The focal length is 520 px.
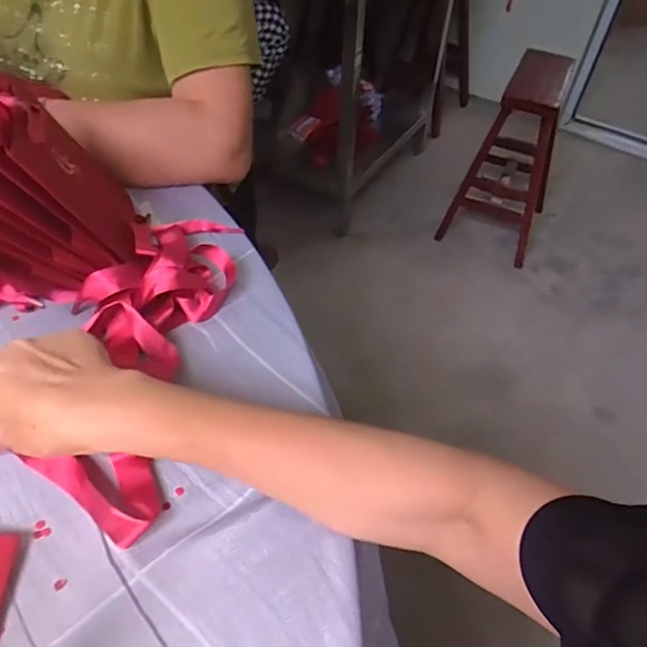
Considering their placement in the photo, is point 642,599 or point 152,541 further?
point 152,541

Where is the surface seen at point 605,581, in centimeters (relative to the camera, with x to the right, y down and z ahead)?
(11.6, 10.6, 20.6)

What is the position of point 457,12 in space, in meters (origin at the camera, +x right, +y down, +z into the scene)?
(0.522, -1.208, 2.082)

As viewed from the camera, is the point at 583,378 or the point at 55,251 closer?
the point at 55,251

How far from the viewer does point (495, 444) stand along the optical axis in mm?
1516

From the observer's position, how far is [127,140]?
0.50m

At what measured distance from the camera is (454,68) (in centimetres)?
222.4

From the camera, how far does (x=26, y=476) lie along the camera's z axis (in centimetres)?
32.9

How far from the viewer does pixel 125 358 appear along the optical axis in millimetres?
384

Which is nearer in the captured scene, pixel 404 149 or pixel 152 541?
pixel 152 541

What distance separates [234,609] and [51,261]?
280 mm

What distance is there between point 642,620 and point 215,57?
54.7 cm

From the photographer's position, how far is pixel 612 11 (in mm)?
1884

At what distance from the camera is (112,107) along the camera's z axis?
497 mm

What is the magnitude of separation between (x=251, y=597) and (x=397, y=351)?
1681 mm

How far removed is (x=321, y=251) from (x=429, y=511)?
1654 millimetres

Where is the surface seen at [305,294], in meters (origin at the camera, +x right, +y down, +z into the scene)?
(-0.069, -0.109, 2.014)

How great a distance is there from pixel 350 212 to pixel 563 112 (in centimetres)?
126.9

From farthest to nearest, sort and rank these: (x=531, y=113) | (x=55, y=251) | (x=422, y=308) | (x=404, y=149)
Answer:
(x=404, y=149)
(x=422, y=308)
(x=531, y=113)
(x=55, y=251)

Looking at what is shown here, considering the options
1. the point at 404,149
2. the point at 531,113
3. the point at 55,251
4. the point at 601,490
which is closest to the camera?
the point at 55,251

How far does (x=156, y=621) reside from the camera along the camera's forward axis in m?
0.27

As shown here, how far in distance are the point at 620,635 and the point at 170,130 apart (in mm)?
511

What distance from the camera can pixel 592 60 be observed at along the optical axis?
2.08 metres
